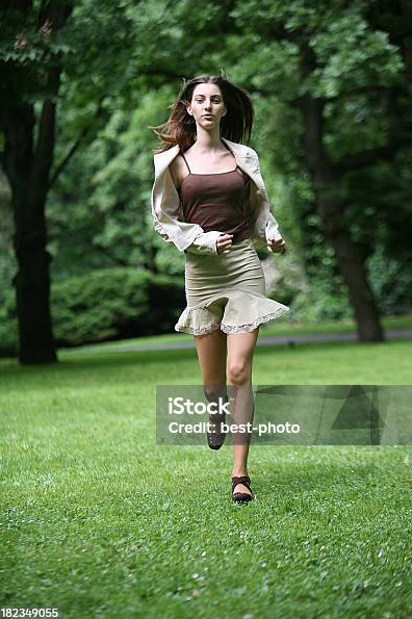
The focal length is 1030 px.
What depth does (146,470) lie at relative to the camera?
6.79 m

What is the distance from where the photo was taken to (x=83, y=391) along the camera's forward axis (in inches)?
484

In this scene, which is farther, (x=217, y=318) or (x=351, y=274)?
(x=351, y=274)

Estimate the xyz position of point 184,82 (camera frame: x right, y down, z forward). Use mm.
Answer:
(-127, -1354, 6128)

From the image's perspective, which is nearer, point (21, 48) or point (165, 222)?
point (165, 222)

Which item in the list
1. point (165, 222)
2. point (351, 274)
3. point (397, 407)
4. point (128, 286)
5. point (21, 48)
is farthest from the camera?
point (128, 286)

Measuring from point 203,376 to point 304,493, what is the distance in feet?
3.01

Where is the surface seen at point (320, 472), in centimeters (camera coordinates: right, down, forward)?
(76, 108, 680)

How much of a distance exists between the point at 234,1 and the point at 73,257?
65.9 feet

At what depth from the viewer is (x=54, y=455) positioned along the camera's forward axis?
746 centimetres

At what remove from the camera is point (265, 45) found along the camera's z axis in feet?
54.8

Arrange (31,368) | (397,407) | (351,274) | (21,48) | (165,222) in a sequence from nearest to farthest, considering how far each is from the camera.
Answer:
(165,222) < (21,48) < (397,407) < (31,368) < (351,274)

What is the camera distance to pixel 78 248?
34088 mm

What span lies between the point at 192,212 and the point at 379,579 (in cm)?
254

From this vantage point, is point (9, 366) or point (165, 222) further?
point (9, 366)

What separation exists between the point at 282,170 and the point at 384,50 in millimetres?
9556

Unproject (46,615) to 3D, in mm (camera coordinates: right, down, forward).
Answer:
(-566, 1085, 3643)

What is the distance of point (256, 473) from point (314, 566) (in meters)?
2.43

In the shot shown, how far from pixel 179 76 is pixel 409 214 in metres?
7.10

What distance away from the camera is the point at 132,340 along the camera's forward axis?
3005cm

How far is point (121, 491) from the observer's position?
603 centimetres

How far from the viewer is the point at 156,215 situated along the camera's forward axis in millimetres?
5808

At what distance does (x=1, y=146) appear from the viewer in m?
8.09
